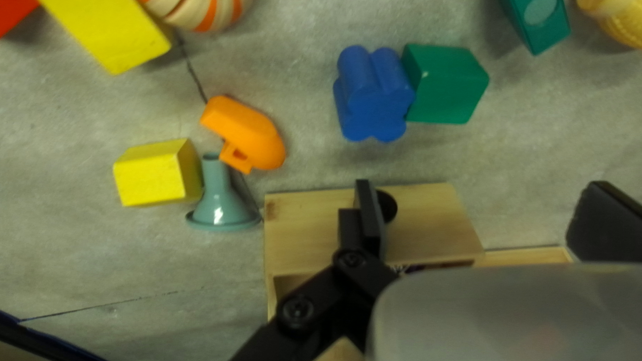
Looking at the small orange toy at (245, 134) and the blue flower-shaped block at (372, 93), the camera sits closer to the blue flower-shaped block.
The yellow block at (158, 172) is at a depth of 21.9 cm.
The distance from the camera to the grey-green funnel at (220, 201) is 24.8 cm.
From the camera, the point at (55, 281) is more distant than the point at (319, 17) by 16.0 cm.
In the real scene, the blue flower-shaped block at (372, 93) and the small orange toy at (245, 134) are separated by 7.7 cm, point to point.
The distance from the camera to the point at (445, 126) is 26.1 cm.
The depth of the point at (107, 77) is 20.4 cm.
In the comparison between the point at (265, 145) and the point at (393, 79), the closer to the camera is the point at (393, 79).
